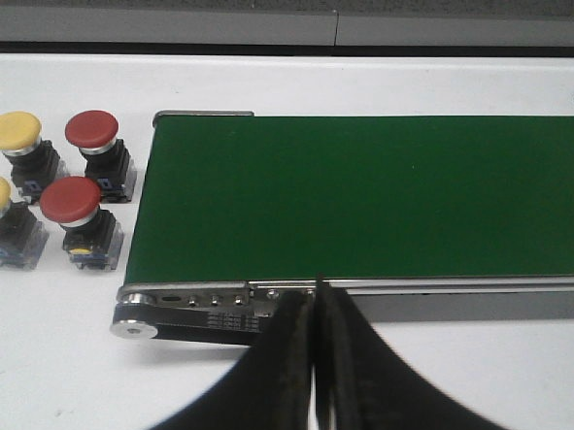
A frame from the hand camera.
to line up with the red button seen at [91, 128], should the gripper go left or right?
Left
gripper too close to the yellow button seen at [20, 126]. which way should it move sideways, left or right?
Right
